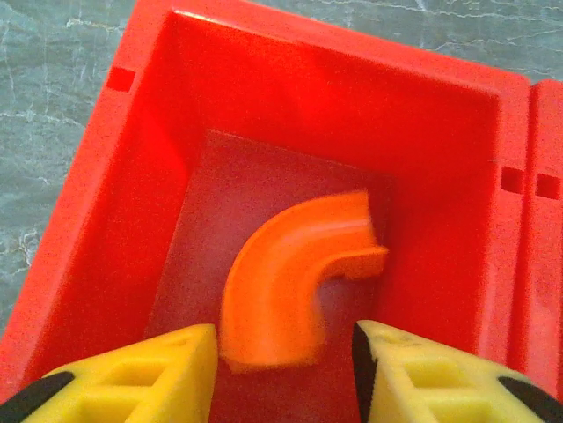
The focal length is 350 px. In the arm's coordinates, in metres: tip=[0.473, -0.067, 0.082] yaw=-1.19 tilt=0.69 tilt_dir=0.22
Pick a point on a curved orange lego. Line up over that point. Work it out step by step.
Curved orange lego: pixel (257, 308)
Going straight down, the gripper lands at: (264, 321)
Offset right in the picture ≈ -0.006 m
Offset up in the picture ≈ 0.008 m
Picture right, in the arm's axes = (cos(yaw), sin(yaw)) = (cos(-1.19), sin(-1.19)) = (0.372, -0.928)
Picture up, in the arm's axes = (-sin(yaw), cos(yaw)) = (0.928, 0.372)
Move = offset right · picture right + offset up · picture up = -0.006 · (0.372, -0.928) + 0.008 · (0.928, 0.372) = (0.005, 0.009) m
Goal = tip + move = (0.473, -0.067) + (0.005, 0.009) = (0.478, -0.058) m
Length of the move = √(0.005² + 0.009²) = 0.010 m
Lined up before moving (within 0.02 m)? 0.010 < 0.02, so yes
